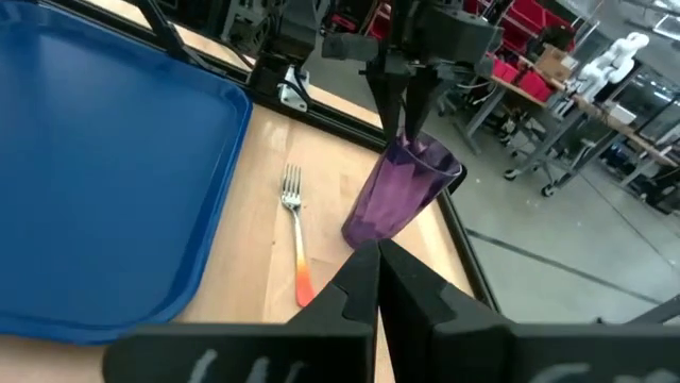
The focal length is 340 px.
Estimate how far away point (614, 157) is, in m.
5.040
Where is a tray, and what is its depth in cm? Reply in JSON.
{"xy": [123, 126], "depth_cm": 40.3}
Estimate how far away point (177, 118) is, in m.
0.458
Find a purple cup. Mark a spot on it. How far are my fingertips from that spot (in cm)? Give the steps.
Where the fingertips would meet: at (375, 251), depth ≈ 10.9 cm
Purple cup: at (417, 168), depth ≈ 34.8 cm
Forward = object depth - fingertip depth = 34.8 - 10.9 = 23.9 cm
Right of the fingertips ≈ 6.6 cm
Down from the fingertips ≈ -4.3 cm
Total distance = sqrt(forward^2 + right^2 + down^2) = sqrt(23.9^2 + 6.6^2 + (-4.3)^2) = 25.2 cm
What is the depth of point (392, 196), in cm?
37.5
